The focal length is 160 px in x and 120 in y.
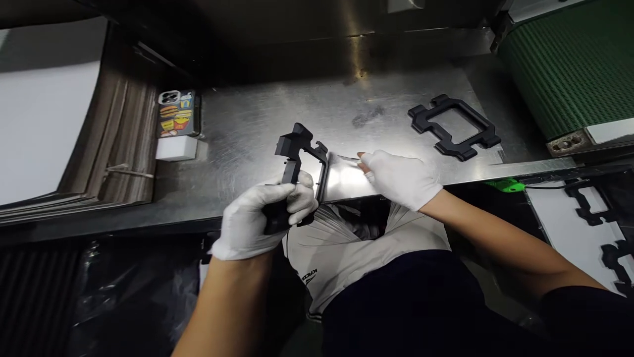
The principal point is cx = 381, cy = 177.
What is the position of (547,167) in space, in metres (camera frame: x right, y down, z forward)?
(0.347, -0.027, 0.338)

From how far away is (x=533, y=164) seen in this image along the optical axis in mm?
338

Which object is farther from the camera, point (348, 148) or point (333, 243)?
point (333, 243)

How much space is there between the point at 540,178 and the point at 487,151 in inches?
9.86

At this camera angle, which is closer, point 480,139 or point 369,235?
point 480,139

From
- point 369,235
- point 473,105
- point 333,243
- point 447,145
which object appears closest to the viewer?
point 447,145

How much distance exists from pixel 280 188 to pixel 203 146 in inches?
13.90

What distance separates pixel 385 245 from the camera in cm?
43.2

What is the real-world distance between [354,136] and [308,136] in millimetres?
125

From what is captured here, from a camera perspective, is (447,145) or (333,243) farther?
(333,243)

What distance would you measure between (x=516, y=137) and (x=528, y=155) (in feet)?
0.191

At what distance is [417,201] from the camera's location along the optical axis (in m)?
0.221

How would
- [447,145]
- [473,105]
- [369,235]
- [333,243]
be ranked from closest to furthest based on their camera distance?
[447,145], [473,105], [333,243], [369,235]

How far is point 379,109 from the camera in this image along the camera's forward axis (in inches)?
14.52

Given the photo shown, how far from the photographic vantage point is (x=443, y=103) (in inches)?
13.96

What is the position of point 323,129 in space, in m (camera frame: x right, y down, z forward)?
(-0.130, -0.139, 0.358)

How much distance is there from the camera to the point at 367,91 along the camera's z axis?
38.1 centimetres

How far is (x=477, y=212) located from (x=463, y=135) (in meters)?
0.228

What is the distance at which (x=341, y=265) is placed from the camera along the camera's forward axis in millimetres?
395

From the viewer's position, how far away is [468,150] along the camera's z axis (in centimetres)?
32.6

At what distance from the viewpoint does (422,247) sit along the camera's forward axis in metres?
0.427

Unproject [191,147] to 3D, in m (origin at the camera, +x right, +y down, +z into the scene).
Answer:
(-0.403, -0.084, 0.342)

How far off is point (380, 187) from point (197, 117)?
1.548 ft
